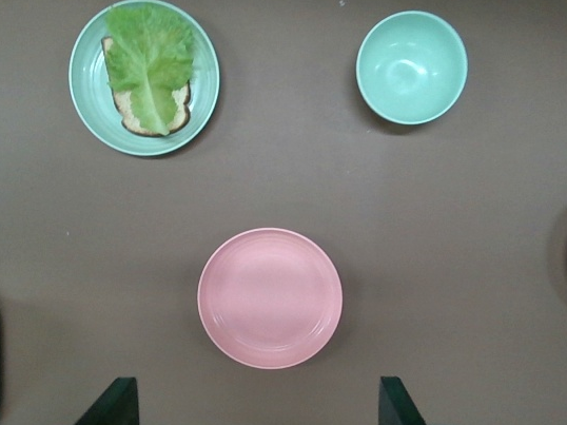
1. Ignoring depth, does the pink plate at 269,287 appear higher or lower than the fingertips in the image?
higher
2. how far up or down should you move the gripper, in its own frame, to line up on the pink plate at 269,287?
53 millimeters down
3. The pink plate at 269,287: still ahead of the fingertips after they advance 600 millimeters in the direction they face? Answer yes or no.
no
